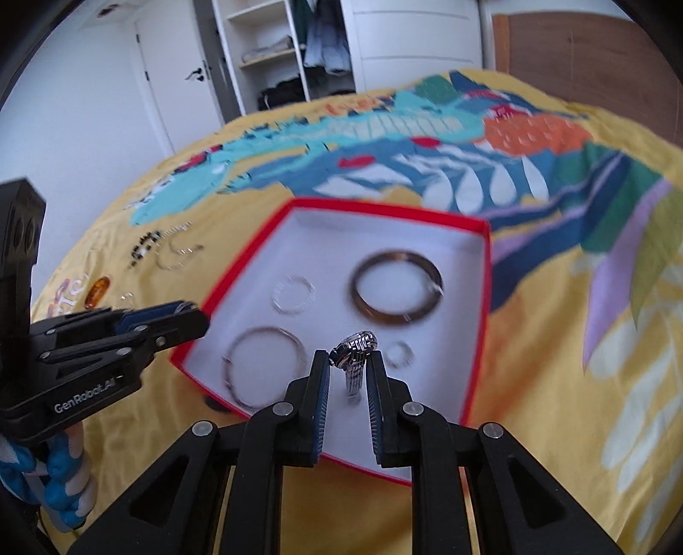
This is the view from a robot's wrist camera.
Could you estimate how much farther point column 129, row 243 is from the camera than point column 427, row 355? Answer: approx. 21.3 cm
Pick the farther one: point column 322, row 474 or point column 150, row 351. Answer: point column 322, row 474
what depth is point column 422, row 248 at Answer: approx. 23.3 cm
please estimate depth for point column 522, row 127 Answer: approx. 33.6 cm
